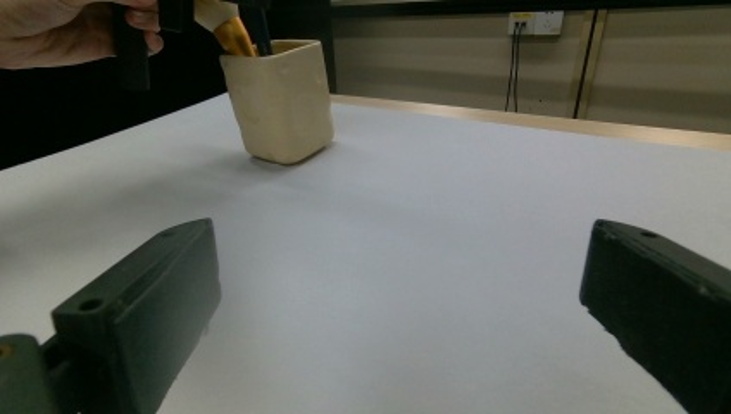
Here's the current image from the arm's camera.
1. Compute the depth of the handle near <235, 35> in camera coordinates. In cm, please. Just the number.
35
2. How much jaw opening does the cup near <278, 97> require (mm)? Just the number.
98
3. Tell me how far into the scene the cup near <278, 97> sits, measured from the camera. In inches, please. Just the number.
14
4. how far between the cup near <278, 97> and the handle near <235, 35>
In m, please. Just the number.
0.07
